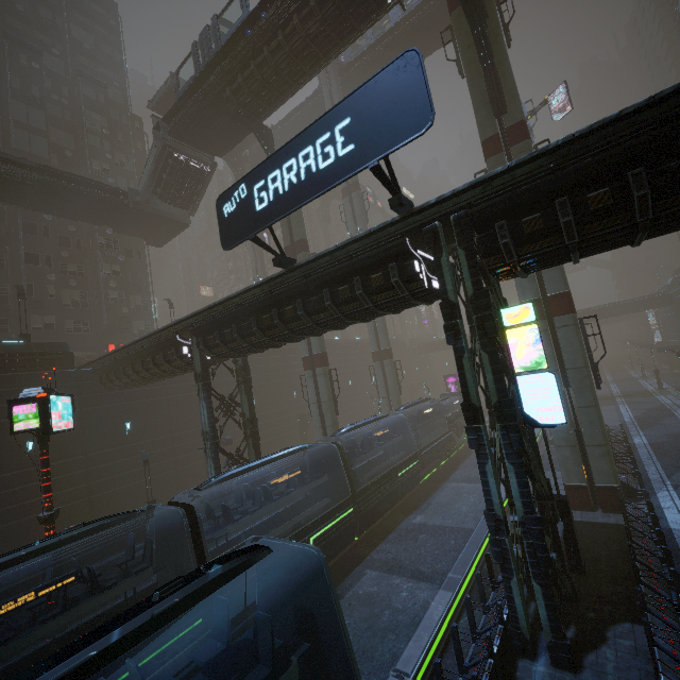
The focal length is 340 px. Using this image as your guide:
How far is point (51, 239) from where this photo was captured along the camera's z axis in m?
32.8

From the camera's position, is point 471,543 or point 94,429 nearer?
point 471,543

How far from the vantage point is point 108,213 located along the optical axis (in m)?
30.5

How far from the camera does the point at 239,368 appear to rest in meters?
19.2

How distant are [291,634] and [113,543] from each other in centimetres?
2206

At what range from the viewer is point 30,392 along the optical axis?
40.9ft

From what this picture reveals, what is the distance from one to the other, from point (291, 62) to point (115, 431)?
28117mm

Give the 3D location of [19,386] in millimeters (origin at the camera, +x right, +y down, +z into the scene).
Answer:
(-20301, 2929, 21547)

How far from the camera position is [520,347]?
894 cm

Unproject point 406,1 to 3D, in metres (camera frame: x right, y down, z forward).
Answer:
(7.28, -37.11, 37.28)

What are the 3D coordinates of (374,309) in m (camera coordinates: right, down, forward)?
(1.19, -1.05, 11.76)

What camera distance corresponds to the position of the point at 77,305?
3469 centimetres

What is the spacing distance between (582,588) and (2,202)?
42.4 metres

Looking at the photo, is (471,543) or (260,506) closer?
(260,506)

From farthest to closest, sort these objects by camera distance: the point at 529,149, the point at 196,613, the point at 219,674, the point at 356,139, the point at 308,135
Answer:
the point at 529,149
the point at 196,613
the point at 308,135
the point at 356,139
the point at 219,674

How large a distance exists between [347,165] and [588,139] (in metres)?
5.31

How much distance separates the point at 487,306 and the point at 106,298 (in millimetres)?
38932

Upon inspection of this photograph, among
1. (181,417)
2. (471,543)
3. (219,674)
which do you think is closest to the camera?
(219,674)

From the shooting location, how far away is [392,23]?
113 ft

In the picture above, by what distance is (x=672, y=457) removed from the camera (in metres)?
20.3

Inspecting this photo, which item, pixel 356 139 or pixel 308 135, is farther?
pixel 308 135

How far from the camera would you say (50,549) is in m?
8.94

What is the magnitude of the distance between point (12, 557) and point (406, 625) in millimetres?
12199
